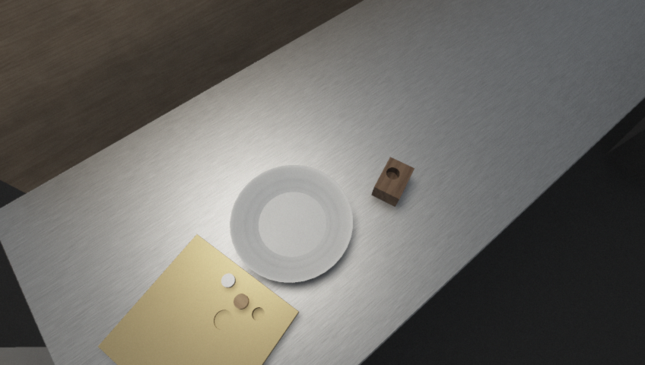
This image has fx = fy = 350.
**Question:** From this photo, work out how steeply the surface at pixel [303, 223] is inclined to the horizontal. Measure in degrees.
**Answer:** 0

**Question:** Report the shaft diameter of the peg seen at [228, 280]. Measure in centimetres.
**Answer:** 2.0

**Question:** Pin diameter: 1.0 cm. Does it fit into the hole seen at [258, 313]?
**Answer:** yes

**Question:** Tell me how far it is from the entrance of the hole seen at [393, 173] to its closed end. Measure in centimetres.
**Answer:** 1.7

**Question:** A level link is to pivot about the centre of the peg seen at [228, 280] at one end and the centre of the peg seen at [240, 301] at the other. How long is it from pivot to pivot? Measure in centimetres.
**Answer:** 3.6

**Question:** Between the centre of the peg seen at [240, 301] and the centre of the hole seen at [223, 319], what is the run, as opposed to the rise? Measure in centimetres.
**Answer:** 3.4

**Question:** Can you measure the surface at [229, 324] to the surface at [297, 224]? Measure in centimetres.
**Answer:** 17.4

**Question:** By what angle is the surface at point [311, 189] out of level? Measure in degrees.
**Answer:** 23

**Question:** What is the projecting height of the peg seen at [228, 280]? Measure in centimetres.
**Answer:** 0.7

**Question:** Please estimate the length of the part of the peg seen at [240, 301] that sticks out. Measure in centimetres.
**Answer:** 0.9

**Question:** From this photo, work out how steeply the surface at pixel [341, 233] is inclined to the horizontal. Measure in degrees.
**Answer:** 27

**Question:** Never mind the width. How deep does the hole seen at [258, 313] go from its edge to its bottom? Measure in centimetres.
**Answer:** 0.9

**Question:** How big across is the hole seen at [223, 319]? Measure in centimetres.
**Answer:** 2.7

